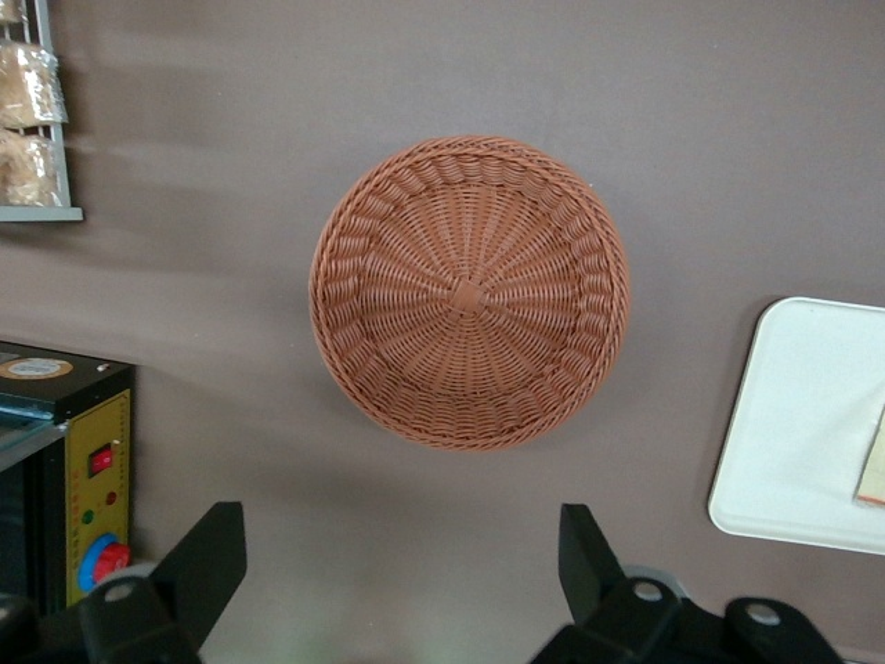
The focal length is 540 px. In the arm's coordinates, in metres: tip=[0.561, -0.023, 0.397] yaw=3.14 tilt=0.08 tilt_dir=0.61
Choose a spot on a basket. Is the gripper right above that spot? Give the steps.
Basket: pixel (472, 291)
Where the gripper would land: (455, 311)
Error right in the picture ≈ 0.017 m
Error up in the picture ≈ 0.020 m
Picture right, in the arm's axes = (cos(yaw), sin(yaw)) = (cos(3.14), sin(3.14)) = (-1.000, 0.002)
Picture up, in the arm's axes = (-sin(yaw), cos(yaw)) = (-0.002, -1.000)
Move = error right * picture right + error up * picture up = 0.017 * (-1.000, 0.002) + 0.020 * (-0.002, -1.000) = (-0.017, -0.020) m
New position = tip + move = (0.561, -0.023) + (-0.017, -0.020) = (0.544, -0.043) m
Length of the move = sqrt((-0.017)^2 + (-0.020)^2) = 0.026 m
Lined up (within 0.02 m)? 0.026 >= 0.02, so no
